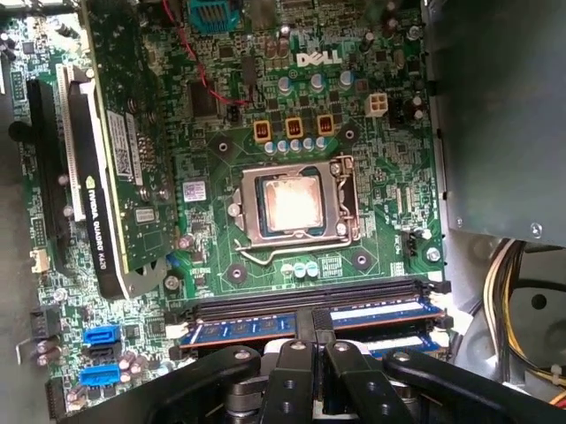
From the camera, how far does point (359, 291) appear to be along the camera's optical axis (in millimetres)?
206

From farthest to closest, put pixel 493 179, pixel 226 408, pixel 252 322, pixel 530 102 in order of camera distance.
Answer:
pixel 252 322 > pixel 493 179 > pixel 530 102 > pixel 226 408

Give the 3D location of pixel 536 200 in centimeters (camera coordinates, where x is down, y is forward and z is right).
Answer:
(-0.6, 14.2, 10.4)

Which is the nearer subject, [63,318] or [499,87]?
[499,87]

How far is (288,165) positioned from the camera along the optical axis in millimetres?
203

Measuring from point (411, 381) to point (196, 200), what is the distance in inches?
5.88

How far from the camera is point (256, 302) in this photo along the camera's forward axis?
20.4cm

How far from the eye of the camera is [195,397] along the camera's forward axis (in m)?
0.092

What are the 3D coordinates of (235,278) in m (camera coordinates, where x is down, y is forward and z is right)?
(0.037, 0.208, -0.029)

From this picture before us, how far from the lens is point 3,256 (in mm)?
189

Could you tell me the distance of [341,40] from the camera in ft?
0.671

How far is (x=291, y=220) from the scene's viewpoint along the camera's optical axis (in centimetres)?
20.3

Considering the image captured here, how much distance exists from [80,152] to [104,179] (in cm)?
1.5

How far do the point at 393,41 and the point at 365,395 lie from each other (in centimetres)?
19.5

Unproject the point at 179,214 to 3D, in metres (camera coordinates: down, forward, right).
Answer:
(-0.001, 0.207, -0.062)

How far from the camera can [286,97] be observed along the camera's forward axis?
0.205m

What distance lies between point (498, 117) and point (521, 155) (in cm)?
2.3

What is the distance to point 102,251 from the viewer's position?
0.138 m

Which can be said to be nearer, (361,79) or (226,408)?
(226,408)

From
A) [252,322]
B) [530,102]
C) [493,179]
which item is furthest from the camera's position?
[252,322]

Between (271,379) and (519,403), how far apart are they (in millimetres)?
61

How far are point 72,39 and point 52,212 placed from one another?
10.1 centimetres

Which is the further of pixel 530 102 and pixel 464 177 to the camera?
pixel 464 177
